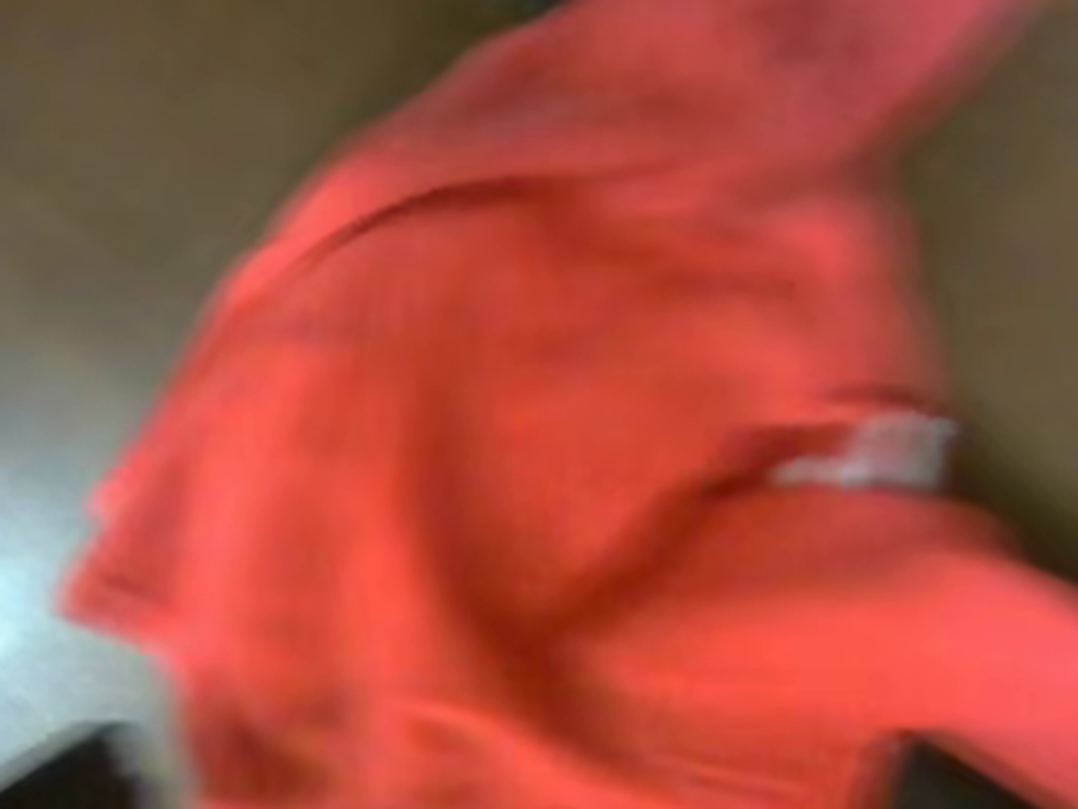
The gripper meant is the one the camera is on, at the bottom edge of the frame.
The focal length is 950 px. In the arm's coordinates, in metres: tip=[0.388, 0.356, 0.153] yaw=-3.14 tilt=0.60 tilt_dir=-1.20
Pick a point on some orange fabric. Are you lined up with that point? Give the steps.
Orange fabric: at (562, 655)
Where the gripper would land if lowered vertically: (633, 655)
Gap right in the picture ≈ -0.016 m
Gap up in the picture ≈ -0.001 m
Picture right, in the arm's axes = (cos(yaw), sin(yaw)) = (cos(-3.14), sin(-3.14)) = (-1.000, -0.002)
Picture up, in the arm's axes = (-sin(yaw), cos(yaw)) = (0.002, -1.000)
Move = gap right · picture right + gap up · picture up = -0.016 · (-1.000, -0.002) + (-0.001) · (0.002, -1.000) = (0.016, 0.001) m
Target = tip + move = (0.388, 0.356) + (0.016, 0.001) = (0.404, 0.357) m
Length of the move = √(0.016² + 0.001²) = 0.016 m
Lined up (within 0.02 m)? 0.016 < 0.02, so yes
